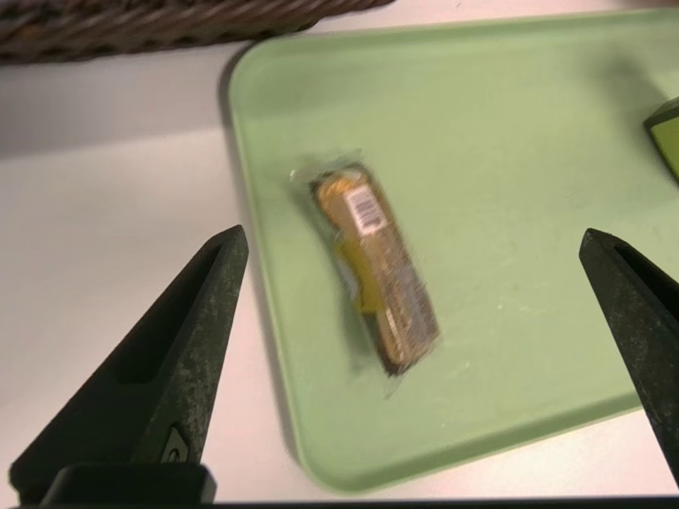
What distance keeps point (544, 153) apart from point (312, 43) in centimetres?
16.5

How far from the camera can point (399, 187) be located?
28.2 centimetres

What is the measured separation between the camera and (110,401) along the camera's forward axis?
7.6 cm

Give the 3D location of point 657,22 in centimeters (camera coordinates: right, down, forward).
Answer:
(23.1, -16.9, 31.0)

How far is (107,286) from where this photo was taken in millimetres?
263

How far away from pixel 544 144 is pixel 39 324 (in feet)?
1.055

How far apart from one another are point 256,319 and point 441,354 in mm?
115

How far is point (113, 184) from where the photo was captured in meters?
0.266

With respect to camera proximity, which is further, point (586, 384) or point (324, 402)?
point (586, 384)

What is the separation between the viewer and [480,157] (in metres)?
0.290

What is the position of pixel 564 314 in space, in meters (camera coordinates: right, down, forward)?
(0.150, 0.040, 0.292)

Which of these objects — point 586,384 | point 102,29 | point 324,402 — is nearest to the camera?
point 102,29

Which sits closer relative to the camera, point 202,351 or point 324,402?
point 202,351

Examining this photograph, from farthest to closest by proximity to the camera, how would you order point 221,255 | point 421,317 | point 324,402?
point 324,402, point 421,317, point 221,255

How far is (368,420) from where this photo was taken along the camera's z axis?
10.76 inches

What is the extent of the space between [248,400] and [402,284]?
0.112 m

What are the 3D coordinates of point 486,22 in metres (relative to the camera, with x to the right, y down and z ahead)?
(0.095, -0.150, 0.286)

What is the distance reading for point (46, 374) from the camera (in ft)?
0.844

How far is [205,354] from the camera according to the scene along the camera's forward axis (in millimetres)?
98

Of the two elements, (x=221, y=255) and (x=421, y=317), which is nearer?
(x=221, y=255)

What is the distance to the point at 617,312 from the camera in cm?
10.6

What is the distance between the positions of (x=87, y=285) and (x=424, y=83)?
9.10 inches

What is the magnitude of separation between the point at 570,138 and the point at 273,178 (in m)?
0.201
